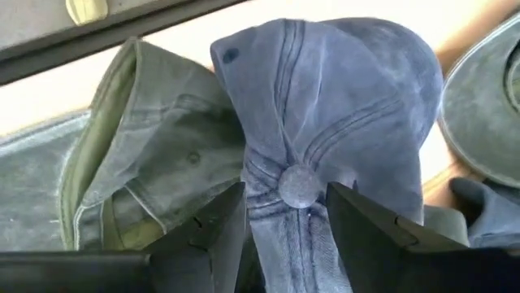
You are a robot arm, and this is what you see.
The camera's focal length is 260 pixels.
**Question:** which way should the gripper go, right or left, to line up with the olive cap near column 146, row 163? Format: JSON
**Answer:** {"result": "left"}

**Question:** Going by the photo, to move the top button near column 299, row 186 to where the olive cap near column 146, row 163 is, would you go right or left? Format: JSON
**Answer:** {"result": "left"}

